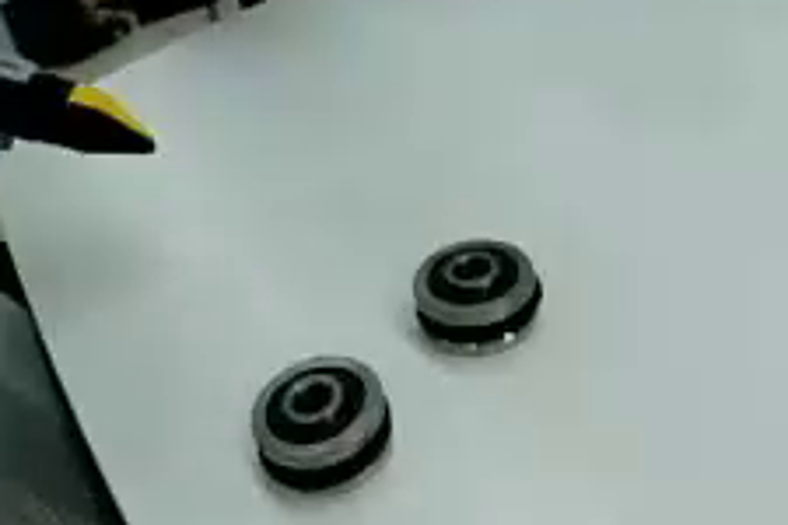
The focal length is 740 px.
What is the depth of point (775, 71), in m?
0.35
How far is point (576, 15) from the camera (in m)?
0.43
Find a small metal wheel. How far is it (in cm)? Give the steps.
Position in the image: (323, 414)
Opposite edges: (255, 440), (388, 406)
Apparent size = sqrt((388 - 255)**2 + (440 - 406)**2) = 137 px
Actual size ~ 4.2 cm
Depth = focal length * actual size / apparent size = 740 * 4.2 / 137 = 22.7 cm
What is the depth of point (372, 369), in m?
0.24
